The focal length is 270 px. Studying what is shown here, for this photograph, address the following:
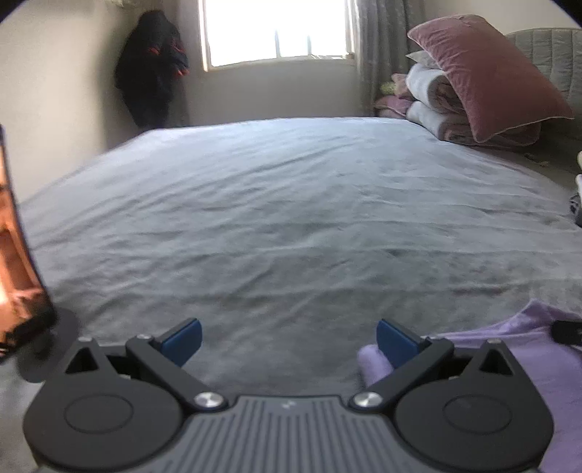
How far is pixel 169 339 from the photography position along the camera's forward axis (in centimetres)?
10.1

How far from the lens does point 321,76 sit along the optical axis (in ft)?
6.524

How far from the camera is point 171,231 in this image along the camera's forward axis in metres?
0.296

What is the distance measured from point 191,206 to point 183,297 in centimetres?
19.5

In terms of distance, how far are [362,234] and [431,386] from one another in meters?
0.215

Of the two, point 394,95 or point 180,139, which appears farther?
point 394,95

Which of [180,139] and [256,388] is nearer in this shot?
[256,388]

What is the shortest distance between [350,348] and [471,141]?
2.985 ft

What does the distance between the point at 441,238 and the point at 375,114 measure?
214.1cm

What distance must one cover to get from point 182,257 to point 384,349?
19.9cm

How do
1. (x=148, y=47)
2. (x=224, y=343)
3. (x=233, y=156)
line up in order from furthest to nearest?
(x=148, y=47) > (x=233, y=156) > (x=224, y=343)

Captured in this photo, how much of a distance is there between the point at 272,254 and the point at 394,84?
2.056 meters

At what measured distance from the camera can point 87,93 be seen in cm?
132.3

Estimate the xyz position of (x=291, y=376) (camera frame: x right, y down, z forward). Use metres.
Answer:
(0.001, 0.066, 0.140)

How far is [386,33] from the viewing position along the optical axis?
1.584m

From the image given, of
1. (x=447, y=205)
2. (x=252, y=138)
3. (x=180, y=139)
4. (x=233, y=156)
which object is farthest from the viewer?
(x=180, y=139)

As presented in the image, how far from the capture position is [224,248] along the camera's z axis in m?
0.257

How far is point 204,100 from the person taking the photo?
6.995ft

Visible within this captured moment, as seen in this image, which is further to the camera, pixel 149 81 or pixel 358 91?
pixel 358 91

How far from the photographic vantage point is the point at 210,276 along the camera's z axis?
0.722ft

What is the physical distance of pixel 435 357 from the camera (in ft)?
0.241

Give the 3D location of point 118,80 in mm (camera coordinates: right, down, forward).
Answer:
(-1424, -1467, 1578)

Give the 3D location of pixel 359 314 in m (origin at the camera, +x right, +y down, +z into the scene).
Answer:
(0.047, 0.039, 0.176)
